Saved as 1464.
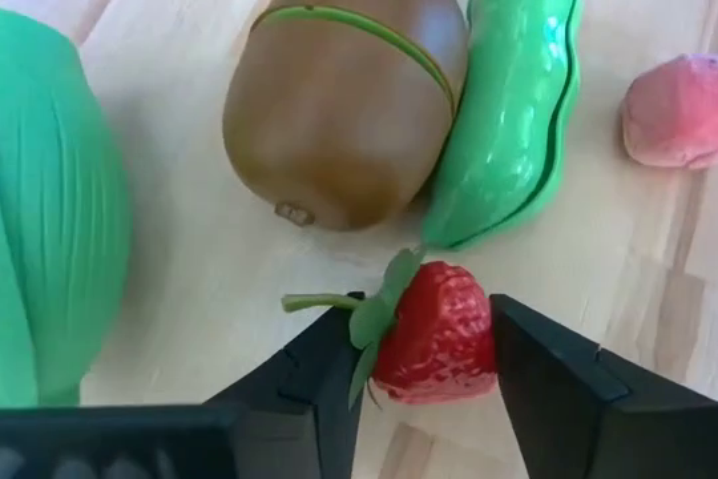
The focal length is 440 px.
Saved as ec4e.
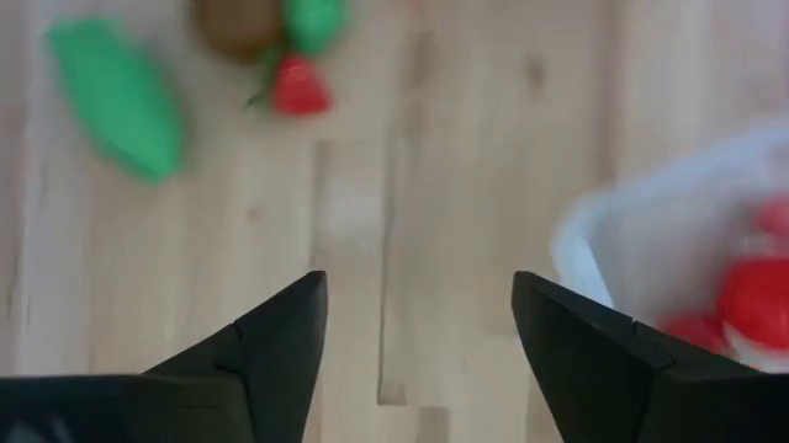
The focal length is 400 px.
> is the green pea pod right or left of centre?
left
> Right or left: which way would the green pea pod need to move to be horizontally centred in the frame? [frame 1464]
left
